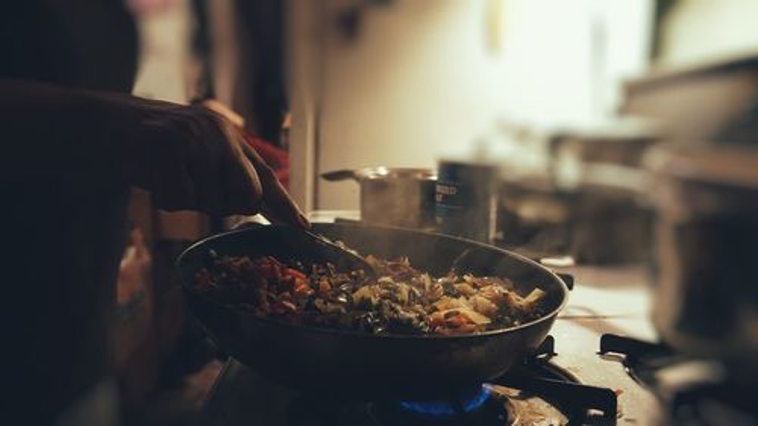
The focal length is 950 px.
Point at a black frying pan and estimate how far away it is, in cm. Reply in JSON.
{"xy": [363, 349], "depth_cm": 72.0}
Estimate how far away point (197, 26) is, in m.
1.011
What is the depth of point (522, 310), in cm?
86.3
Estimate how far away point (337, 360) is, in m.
0.727
